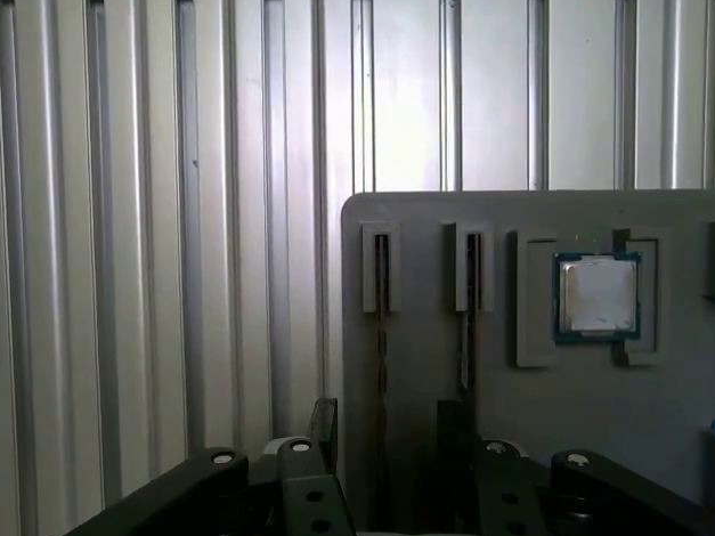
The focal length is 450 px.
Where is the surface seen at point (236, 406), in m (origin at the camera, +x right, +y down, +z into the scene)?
(-0.055, 0.063, 0.205)

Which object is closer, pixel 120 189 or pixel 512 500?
pixel 512 500

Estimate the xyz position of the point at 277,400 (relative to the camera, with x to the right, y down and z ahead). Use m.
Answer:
(-0.036, 0.061, 0.205)

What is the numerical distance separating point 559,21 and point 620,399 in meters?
0.170

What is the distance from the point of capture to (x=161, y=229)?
7.96 inches

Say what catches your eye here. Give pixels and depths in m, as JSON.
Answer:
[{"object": "processor", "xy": [598, 294], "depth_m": 0.184}, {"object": "worktop", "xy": [163, 224], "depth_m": 0.202}, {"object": "ram", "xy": [381, 339], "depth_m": 0.195}, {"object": "plain grey holder", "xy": [424, 339], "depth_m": 0.197}]

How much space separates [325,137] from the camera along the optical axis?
7.91 inches

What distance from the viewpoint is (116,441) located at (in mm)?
205

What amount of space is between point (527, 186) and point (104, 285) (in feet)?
0.642

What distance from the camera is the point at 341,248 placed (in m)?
0.199

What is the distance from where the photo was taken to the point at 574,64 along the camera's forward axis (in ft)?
0.656

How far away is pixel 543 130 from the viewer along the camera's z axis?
0.200 metres

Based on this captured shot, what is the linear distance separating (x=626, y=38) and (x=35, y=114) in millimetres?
267

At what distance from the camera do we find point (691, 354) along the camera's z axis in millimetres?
197

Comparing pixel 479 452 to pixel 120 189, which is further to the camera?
pixel 120 189

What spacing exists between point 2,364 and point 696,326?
0.313 m

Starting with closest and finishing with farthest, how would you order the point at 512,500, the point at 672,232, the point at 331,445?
the point at 512,500 < the point at 331,445 < the point at 672,232

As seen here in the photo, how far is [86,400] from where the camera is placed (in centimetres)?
20.4
